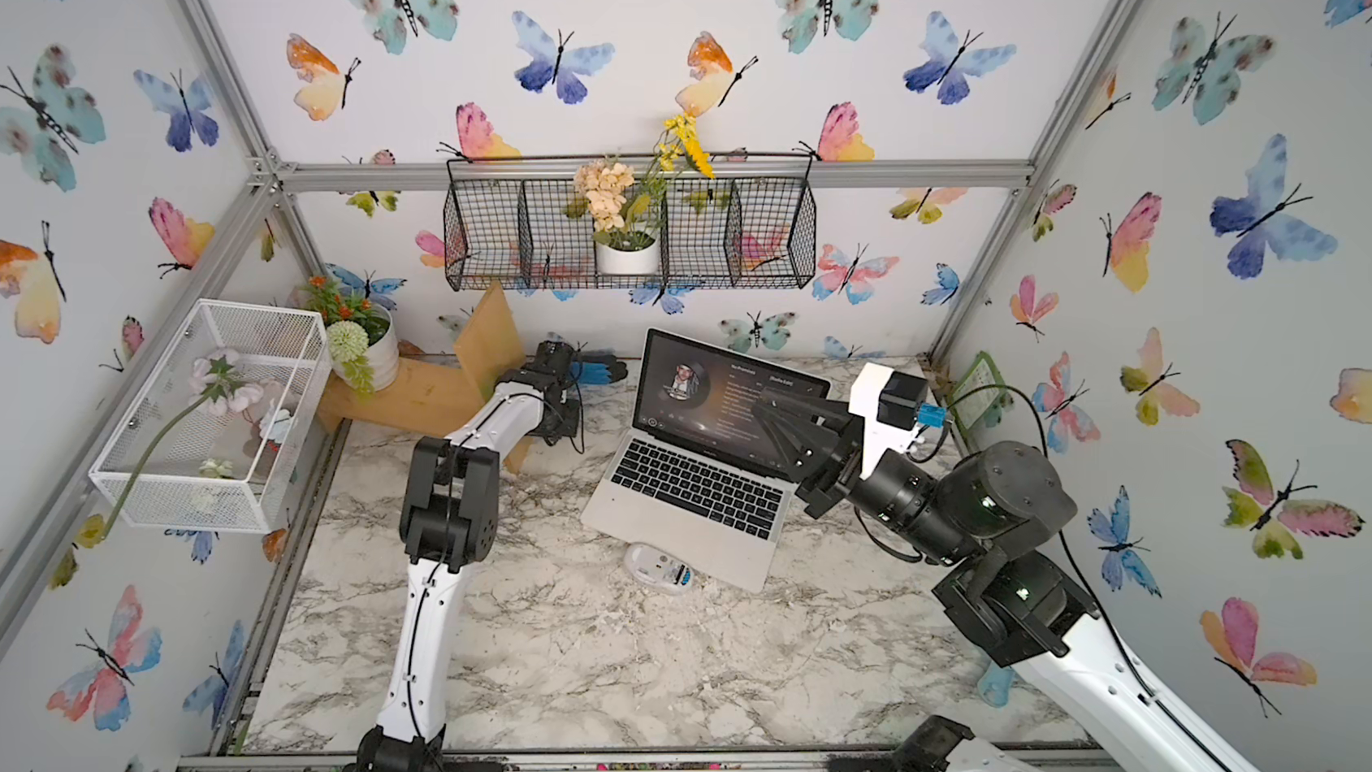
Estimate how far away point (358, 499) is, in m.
1.031
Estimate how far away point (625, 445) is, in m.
1.082
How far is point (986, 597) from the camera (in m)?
0.460
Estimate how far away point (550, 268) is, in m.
1.114
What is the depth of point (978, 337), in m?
1.203
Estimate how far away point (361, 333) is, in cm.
96.3
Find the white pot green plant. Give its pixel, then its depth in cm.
(362, 343), 95.6 cm
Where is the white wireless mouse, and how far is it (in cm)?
(649, 563), 92.2 cm
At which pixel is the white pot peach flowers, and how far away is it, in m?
(628, 214), 0.879 m
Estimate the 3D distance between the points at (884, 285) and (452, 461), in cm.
85.8
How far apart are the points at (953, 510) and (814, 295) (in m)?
0.758
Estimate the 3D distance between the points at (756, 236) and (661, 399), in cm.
31.5
